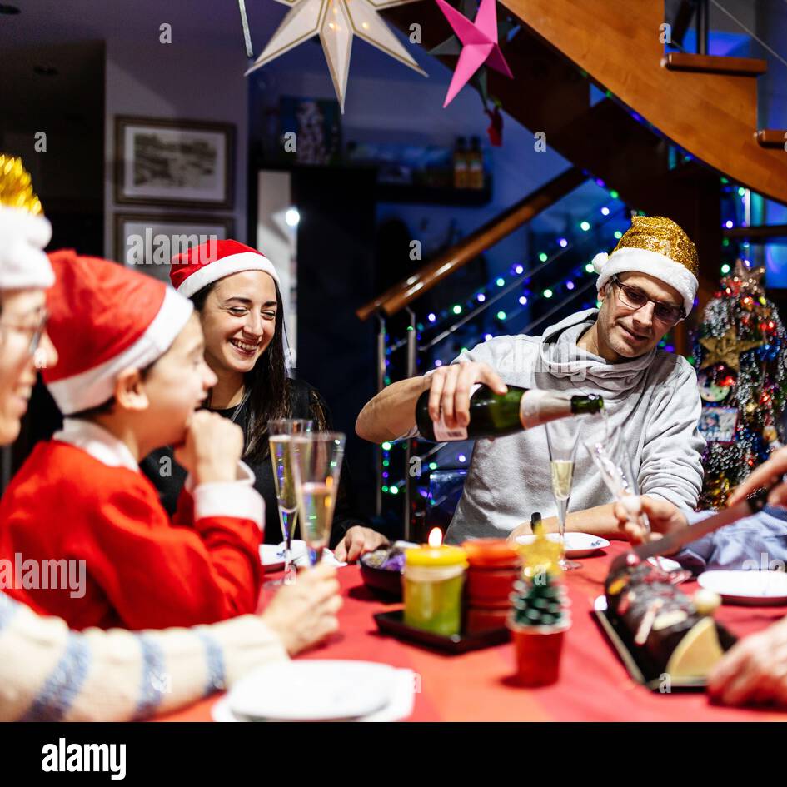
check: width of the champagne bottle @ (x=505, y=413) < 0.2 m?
yes

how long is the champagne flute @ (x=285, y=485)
0.24 m

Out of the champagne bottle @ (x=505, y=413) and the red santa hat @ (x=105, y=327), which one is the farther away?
the champagne bottle

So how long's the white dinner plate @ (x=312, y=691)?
0.19 m

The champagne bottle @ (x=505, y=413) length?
0.30 m

